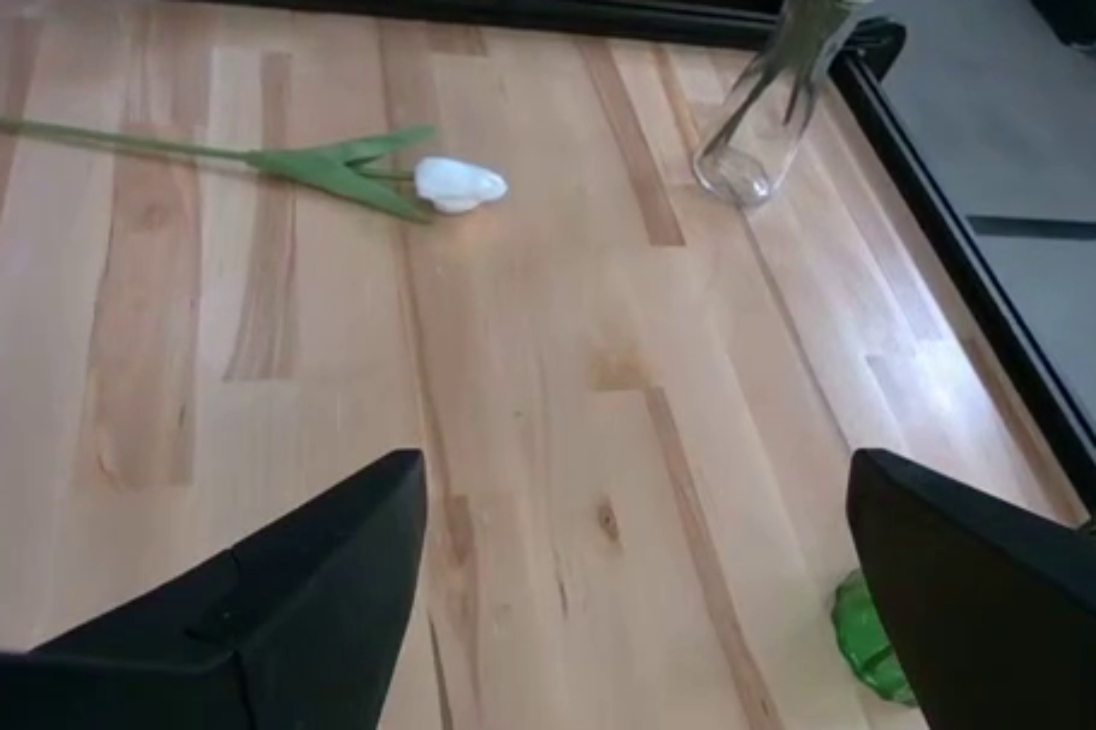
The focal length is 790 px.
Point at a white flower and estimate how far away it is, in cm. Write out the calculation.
Location: (456, 184)
Edges: (415, 185), (507, 185)
Span in pixels = 507 - 415 = 92 px
Real span: about 5.0 cm
Depth = focal length * real span / span in pixels = 790 * 5.0 / 92 = 42.9 cm
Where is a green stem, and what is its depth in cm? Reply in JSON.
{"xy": [27, 126], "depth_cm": 39.6}
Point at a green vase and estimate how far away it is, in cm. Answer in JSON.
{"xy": [858, 627], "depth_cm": 34.1}
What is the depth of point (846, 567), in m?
0.371
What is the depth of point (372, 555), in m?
0.083
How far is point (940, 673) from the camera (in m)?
0.085
